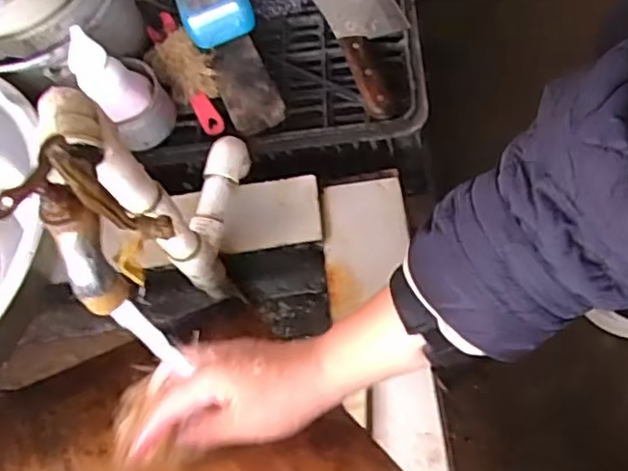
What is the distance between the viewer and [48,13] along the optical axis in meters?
0.589

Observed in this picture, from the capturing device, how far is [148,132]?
65.3 cm

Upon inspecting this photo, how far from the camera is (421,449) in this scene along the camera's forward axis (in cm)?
51.5

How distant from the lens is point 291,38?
28.10 inches

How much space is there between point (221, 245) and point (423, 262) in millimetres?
265

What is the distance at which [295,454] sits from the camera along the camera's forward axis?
452mm

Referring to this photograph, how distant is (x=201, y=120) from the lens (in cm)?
68.8

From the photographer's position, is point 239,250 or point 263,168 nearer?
point 239,250

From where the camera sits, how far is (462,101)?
3.132 ft

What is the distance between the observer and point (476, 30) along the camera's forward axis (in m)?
0.983

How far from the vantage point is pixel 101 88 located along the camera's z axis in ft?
1.990

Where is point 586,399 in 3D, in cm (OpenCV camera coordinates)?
(33.2, 19.9, 75.2)

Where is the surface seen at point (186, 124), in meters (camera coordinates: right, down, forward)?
(-0.137, -0.124, 0.701)

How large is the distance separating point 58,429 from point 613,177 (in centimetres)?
44.0

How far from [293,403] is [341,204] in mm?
244

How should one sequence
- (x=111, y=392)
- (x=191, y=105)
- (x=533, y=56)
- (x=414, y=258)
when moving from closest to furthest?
1. (x=414, y=258)
2. (x=111, y=392)
3. (x=191, y=105)
4. (x=533, y=56)

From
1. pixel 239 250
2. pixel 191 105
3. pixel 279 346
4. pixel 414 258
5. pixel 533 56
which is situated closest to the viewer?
pixel 414 258

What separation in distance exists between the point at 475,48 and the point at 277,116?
0.476 metres

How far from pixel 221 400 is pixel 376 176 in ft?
0.920

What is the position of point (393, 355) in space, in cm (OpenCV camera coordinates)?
(5.1, 7.5, 40.5)

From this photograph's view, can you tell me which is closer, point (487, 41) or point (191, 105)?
point (191, 105)

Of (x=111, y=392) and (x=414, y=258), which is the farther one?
(x=111, y=392)

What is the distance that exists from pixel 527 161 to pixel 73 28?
0.444m
